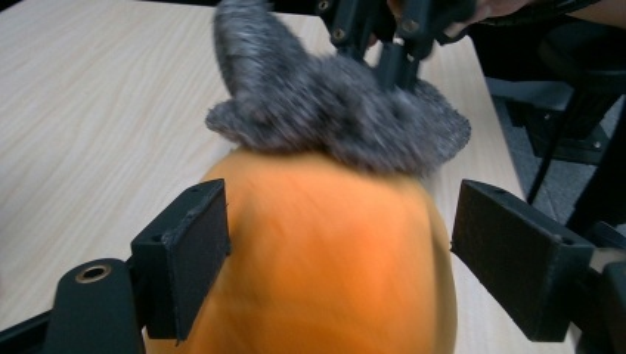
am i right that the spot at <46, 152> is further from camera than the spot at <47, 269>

yes

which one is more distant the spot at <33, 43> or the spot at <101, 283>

spot at <33, 43>

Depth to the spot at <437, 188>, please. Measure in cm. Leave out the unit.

24

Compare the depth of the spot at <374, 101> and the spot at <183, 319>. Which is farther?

spot at <374, 101>

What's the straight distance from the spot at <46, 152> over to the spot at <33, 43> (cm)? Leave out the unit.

20

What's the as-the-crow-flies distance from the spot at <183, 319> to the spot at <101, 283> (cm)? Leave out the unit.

2

